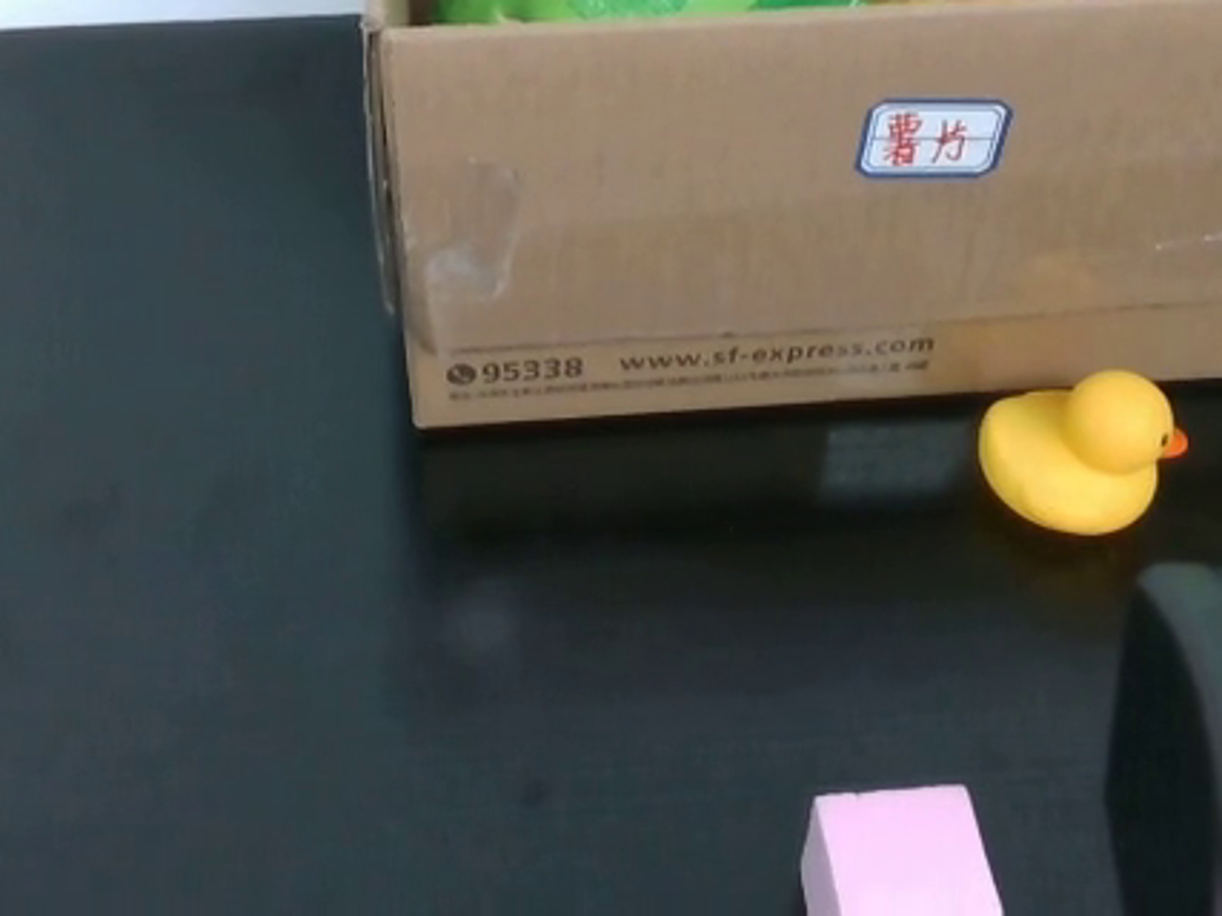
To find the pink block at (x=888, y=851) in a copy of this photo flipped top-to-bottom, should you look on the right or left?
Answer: Right
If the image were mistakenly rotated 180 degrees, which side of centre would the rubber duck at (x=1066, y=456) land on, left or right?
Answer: Left
